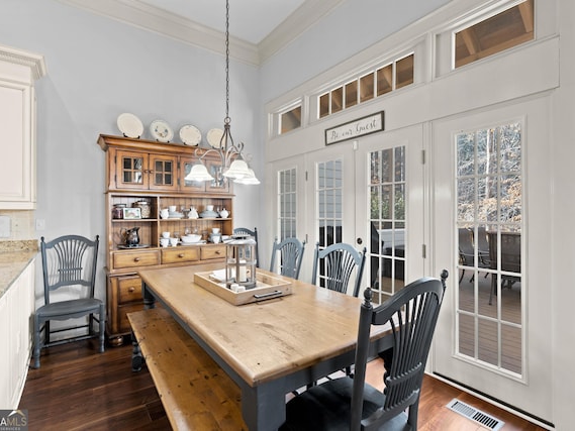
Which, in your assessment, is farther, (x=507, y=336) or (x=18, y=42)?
(x=18, y=42)

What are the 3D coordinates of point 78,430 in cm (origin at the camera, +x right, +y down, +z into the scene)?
(-131, 134, 198)

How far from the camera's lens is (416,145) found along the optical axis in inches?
106

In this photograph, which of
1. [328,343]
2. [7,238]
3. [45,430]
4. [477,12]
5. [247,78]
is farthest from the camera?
[247,78]

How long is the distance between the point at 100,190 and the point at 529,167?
13.2 ft

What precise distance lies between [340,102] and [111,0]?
2.85 m

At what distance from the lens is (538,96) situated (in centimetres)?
202

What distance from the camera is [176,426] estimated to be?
1339 millimetres

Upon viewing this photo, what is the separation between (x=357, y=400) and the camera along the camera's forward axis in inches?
45.5

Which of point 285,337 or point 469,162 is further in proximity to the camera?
point 469,162

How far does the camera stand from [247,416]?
1163 millimetres

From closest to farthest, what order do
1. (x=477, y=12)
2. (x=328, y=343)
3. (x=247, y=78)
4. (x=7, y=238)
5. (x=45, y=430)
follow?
1. (x=328, y=343)
2. (x=45, y=430)
3. (x=477, y=12)
4. (x=7, y=238)
5. (x=247, y=78)

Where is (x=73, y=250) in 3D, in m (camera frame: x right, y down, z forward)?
(-2.30, 0.38, 3.40)

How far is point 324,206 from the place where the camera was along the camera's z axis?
12.3 ft

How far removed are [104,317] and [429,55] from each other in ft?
12.5

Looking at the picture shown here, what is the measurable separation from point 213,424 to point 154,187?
282cm

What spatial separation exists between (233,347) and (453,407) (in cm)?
183

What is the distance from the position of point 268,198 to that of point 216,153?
1.05 meters

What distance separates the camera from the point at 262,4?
3773 millimetres

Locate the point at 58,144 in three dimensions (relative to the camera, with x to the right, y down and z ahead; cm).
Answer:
(-245, -75, 338)

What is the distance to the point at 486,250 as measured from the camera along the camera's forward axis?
233 cm

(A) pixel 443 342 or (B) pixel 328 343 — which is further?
(A) pixel 443 342

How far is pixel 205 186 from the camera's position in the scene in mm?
3998
